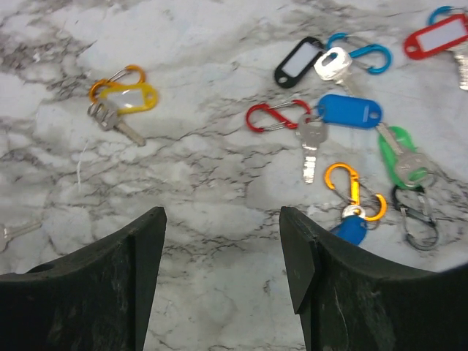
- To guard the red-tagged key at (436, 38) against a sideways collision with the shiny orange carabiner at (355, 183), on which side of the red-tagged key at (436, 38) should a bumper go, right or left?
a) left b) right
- a
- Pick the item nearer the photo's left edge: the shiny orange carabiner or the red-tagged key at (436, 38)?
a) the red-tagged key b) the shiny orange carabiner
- b
